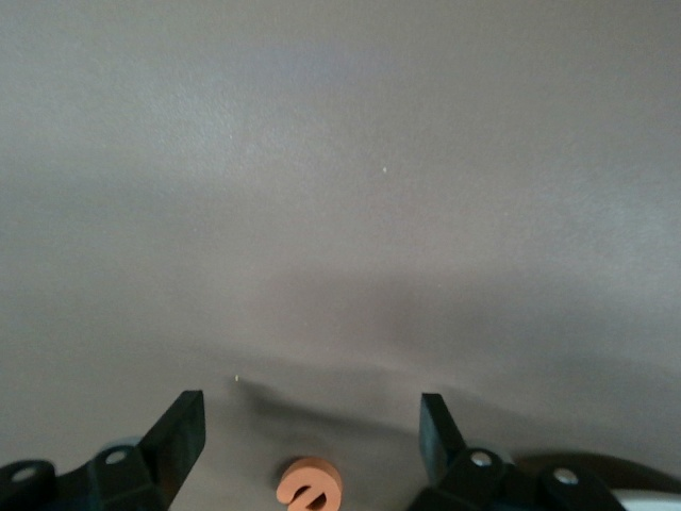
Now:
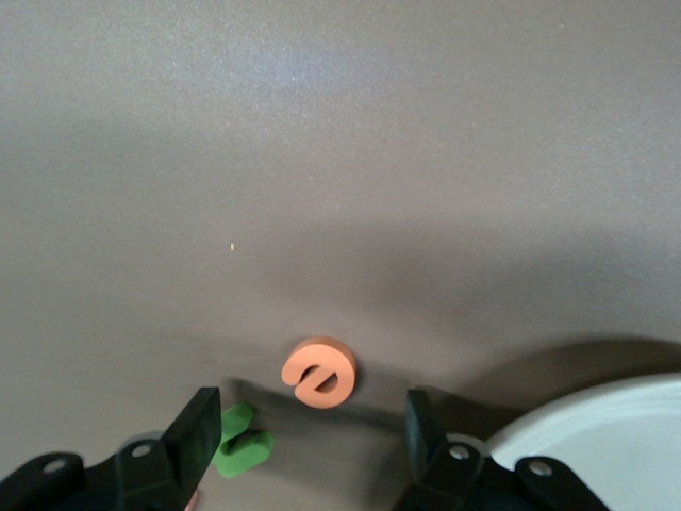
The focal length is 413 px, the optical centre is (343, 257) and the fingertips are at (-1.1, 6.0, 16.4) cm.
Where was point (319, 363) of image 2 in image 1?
[309, 484]
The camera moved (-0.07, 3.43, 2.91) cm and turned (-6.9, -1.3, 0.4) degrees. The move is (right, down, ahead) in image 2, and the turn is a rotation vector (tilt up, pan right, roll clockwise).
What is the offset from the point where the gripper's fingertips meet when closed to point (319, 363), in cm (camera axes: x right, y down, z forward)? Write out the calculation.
In image 1: (309, 484)
Lens distortion: small
Without the rotation = (309, 484) rotated by (6.9, 1.3, -0.4) degrees = (321, 423)
Shift in y = 423 - 363 = 60 px
Pixels from centre = 423 - 257 = 166 px
Depth = (focal length * move down - pixels from centre * move ahead) / shift = (413 * 3.43 - 166 * 2.91) / 60 = (1416.59 - 483.06) / 60 = 933.53 / 60 = 15.6 cm
Right of the camera = (x - centre x) * depth / focal length = (319 - 343) * 15.6 / 413 = -0.9 cm
Down from the camera = (y - centre y) * depth / focal length = (363 - 257) * 15.6 / 413 = 4.0 cm
From the fingertips = (right, down, depth) - fingertips = (-0.9, 4.0, 15.6) - (-1.1, 6.0, 16.4) = (0.2, -2.0, -0.8) cm
Between the fingers? no
